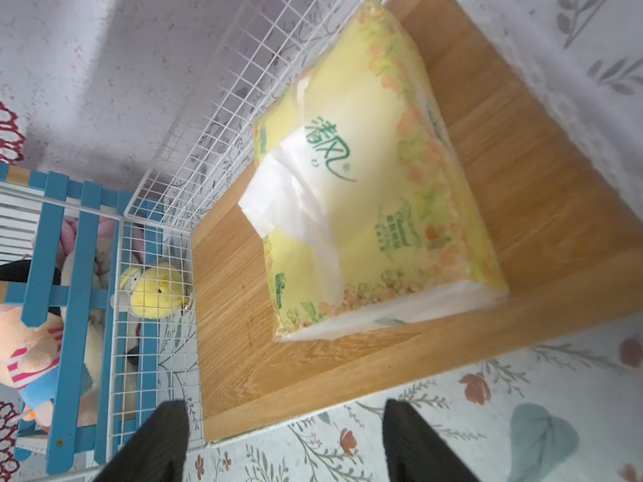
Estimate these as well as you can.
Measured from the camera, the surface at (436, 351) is 15.4 cm away.
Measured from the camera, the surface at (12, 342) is 31.8 cm away.
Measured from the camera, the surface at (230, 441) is 25.5 cm away.
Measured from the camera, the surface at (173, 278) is 33.3 cm away.
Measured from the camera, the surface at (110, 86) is 36.0 cm away.
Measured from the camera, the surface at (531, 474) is 13.5 cm away.
